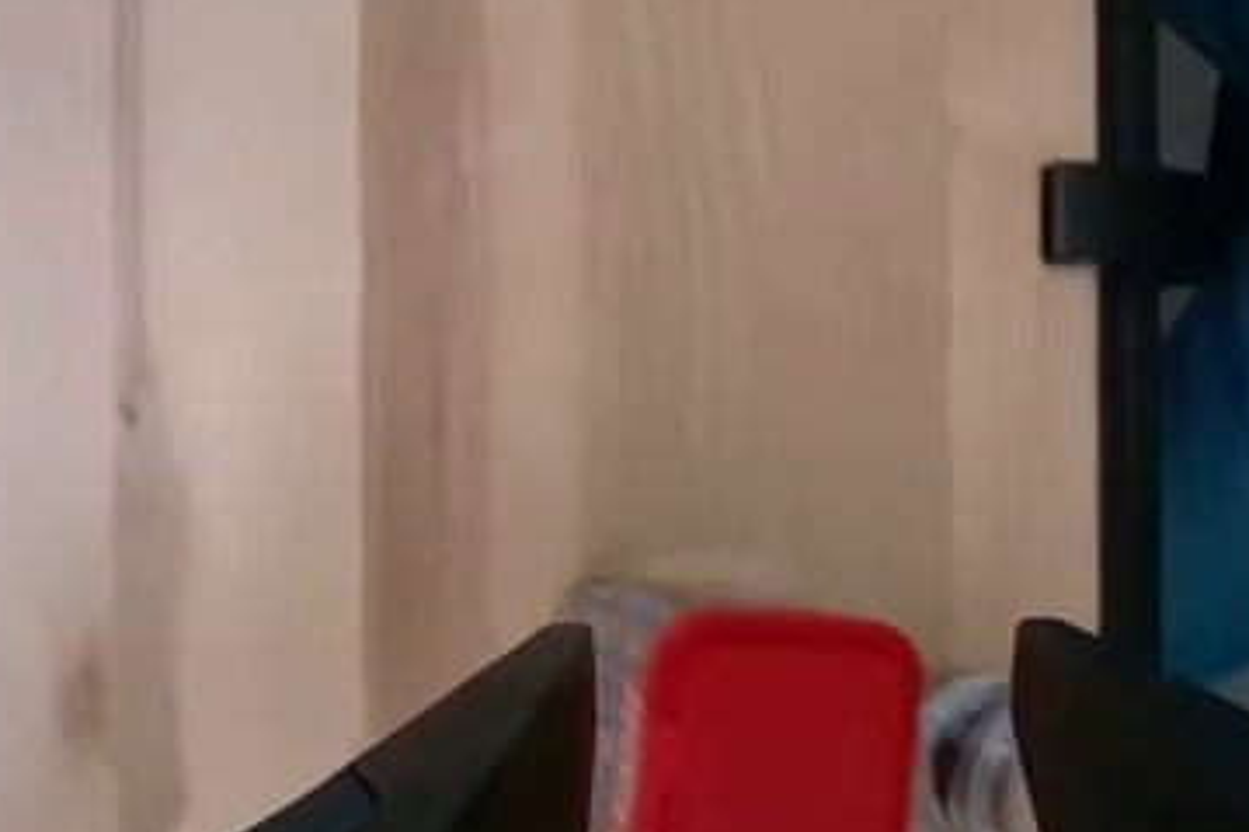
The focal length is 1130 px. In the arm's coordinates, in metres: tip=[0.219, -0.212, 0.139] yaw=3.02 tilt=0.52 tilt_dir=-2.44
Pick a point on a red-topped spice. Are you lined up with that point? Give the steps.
Red-topped spice: pixel (767, 812)
Going straight down, the gripper lands at: (492, 587)
Gap right in the image ≈ 0.027 m
Gap up in the image ≈ -0.031 m
Image right, in the arm's axes = (cos(yaw), sin(yaw)) = (cos(3.02), sin(3.02)) = (-0.993, 0.121)
Image up, in the arm's axes = (-sin(yaw), cos(yaw)) = (-0.121, -0.993)
Move = gap right × image right + gap up × image up = 0.027 × (-0.993, 0.121) + (-0.031) × (-0.121, -0.993) = (-0.023, 0.034) m
Goal = tip + move = (0.219, -0.212) + (-0.023, 0.034) = (0.196, -0.178) m
Distance to move = √((-0.023)² + 0.034²) = 0.041 m
Lined up (within 0.02 m)? 0.041 ≥ 0.02, so no
